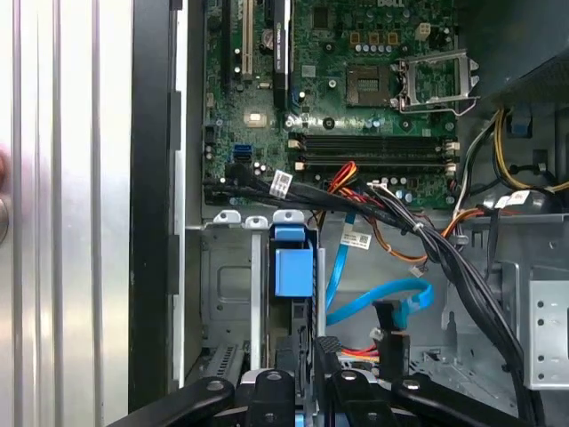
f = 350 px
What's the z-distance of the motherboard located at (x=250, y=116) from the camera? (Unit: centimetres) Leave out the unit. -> 33.9
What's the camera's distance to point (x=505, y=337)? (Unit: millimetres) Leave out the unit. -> 225
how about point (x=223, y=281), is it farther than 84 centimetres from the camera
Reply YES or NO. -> NO
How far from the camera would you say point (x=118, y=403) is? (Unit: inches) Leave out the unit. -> 13.8
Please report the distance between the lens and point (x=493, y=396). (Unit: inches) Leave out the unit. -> 10.5
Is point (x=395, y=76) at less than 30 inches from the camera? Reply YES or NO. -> YES
